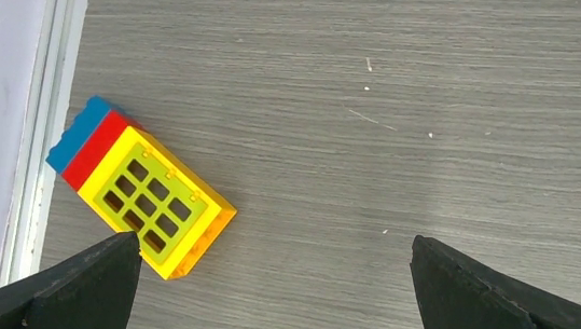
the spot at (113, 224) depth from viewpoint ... 32.7cm
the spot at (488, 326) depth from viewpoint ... 9.3cm
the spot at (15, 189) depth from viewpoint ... 42.9cm
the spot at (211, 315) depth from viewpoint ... 33.5cm
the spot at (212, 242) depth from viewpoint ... 34.2cm
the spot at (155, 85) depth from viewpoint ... 37.3cm
